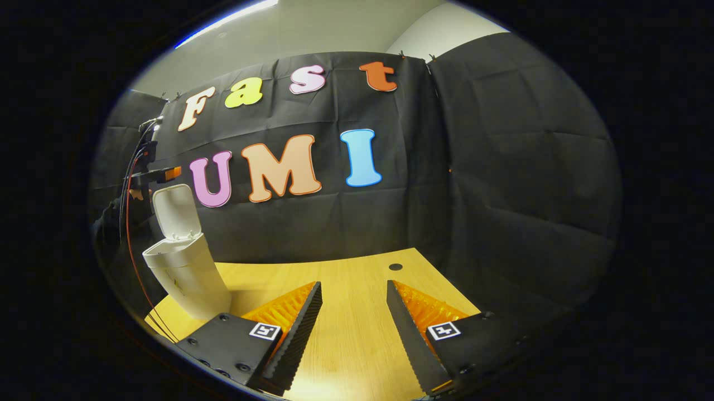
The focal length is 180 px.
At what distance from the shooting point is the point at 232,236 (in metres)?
0.82

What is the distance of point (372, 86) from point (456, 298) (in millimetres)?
1095

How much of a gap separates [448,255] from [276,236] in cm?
96.0

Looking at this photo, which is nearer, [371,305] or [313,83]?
[371,305]

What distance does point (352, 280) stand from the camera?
2.175 feet

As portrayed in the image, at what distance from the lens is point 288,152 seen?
0.75 metres

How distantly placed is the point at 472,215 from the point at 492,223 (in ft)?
0.42

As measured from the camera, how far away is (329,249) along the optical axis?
0.88 metres

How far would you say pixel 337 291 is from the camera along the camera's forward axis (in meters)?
0.60

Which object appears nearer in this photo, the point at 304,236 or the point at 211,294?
the point at 211,294

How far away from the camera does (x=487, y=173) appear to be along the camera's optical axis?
25.92 inches

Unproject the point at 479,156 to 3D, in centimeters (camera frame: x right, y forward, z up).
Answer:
(62.1, 67.2, 33.8)

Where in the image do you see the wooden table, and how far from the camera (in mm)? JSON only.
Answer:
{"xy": [346, 267], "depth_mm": 780}

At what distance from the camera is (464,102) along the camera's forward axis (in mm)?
630

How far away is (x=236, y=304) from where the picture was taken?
501 millimetres

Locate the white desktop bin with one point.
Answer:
(187, 275)

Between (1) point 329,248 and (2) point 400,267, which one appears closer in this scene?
(2) point 400,267

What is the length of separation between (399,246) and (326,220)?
0.40 meters

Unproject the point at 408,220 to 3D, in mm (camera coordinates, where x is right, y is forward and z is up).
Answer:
(285, 877, -10)
